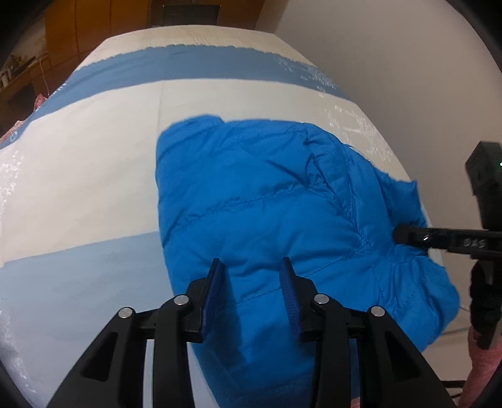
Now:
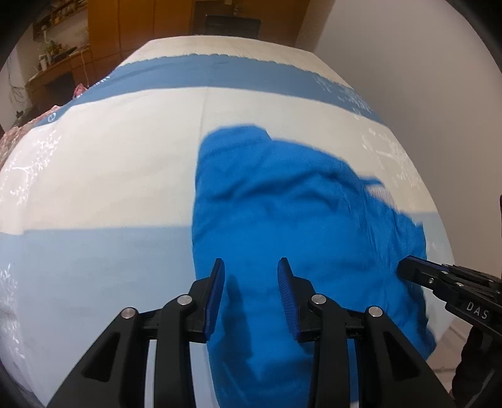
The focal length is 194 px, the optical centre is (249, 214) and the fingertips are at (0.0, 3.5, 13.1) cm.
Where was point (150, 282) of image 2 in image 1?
[128, 295]
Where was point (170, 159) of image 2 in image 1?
[130, 164]
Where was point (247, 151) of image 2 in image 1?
[203, 143]
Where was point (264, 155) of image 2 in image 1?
[221, 145]
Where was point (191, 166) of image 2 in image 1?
[152, 168]
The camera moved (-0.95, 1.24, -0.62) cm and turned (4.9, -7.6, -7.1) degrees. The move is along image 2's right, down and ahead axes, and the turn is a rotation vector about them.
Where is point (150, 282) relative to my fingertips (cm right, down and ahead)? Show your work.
Same point in image 1: (128, 295)
Lens distortion: too large to triangulate
Depth ≈ 18.2 cm
Right of the camera ≈ -10.9 cm
Down from the camera ≈ 7.4 cm
Offset = (right, down, depth) - fingertips = (-10.9, 7.4, 18.2) - (0.0, 3.5, 13.1) = (-10.9, 3.9, 5.1) cm
If I closed now, would that point be between the fingertips? no
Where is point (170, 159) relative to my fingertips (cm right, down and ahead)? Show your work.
Same point in image 1: (130, 164)
Lens distortion: too large to triangulate
Depth ≈ 25.8 cm
Right of the camera ≈ -11.6 cm
Down from the camera ≈ -7.9 cm
Offset = (right, down, depth) - fingertips = (-11.6, -7.9, 25.8) - (0.0, 3.5, 13.1) = (-11.6, -11.4, 12.7) cm
If I closed now, would that point be between the fingertips? no
